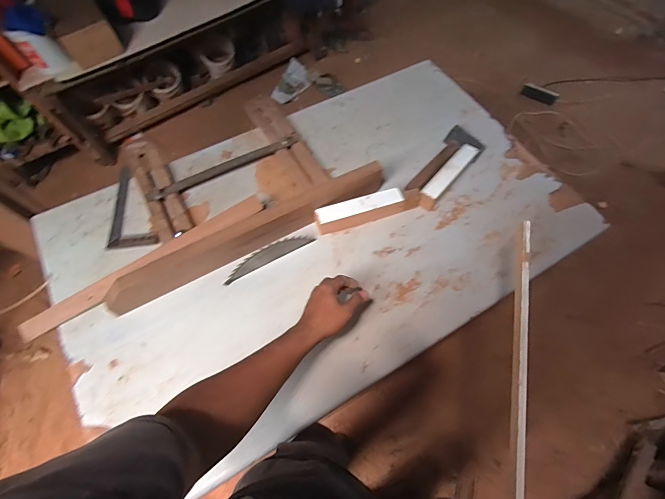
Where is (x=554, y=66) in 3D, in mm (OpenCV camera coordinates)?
(1319, -1084, 2091)

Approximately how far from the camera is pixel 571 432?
148.0cm

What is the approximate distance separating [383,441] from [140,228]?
1.05m

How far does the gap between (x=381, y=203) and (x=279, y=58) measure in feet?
5.36

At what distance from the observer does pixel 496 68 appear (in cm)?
201.1

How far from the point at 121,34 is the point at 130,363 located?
1565 mm

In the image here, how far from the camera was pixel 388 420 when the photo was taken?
4.295ft

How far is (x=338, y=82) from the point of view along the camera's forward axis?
6.872ft

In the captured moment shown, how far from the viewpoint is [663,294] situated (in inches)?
59.30

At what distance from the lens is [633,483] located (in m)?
1.04

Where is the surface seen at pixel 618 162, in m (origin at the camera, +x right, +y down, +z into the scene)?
(1.390, -0.425, 1.714)

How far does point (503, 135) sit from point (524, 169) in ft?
0.39

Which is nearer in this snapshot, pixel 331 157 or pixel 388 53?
pixel 331 157

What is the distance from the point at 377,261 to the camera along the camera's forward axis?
810 mm

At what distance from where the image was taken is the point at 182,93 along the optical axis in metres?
1.95

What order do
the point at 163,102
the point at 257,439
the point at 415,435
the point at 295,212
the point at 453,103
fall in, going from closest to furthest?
the point at 257,439 < the point at 295,212 < the point at 453,103 < the point at 415,435 < the point at 163,102

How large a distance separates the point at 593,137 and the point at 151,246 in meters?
2.09

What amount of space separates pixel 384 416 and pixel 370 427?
6.9 cm

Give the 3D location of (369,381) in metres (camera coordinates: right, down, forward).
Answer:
(0.072, 0.257, 0.687)

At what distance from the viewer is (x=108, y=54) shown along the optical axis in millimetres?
1573

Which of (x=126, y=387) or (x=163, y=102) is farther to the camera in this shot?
(x=163, y=102)

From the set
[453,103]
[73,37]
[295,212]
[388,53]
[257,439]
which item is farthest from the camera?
[388,53]

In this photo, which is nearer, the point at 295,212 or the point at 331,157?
the point at 295,212
